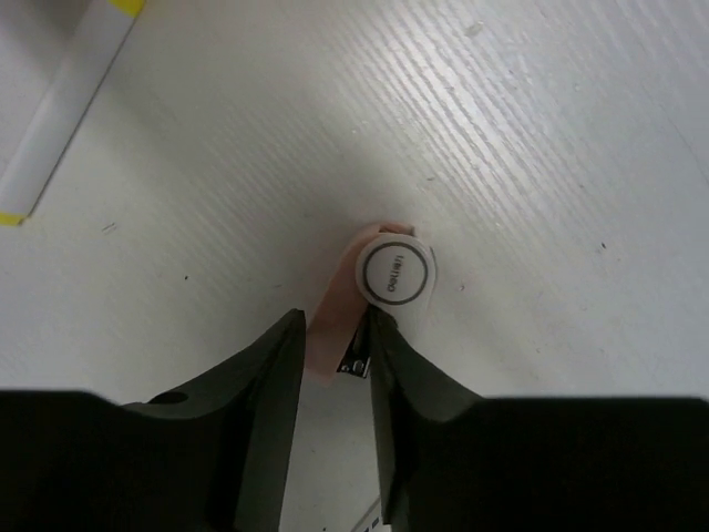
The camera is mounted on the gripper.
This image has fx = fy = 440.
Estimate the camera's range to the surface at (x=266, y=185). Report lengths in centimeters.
16.1 centimeters
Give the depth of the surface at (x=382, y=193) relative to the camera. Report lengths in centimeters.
16.0 centimeters
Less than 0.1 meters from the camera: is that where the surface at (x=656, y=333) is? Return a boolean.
false
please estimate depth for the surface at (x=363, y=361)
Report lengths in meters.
0.156 meters
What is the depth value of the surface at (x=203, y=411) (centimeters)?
6.4 centimeters
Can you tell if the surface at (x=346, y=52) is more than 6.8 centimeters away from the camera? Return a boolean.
true
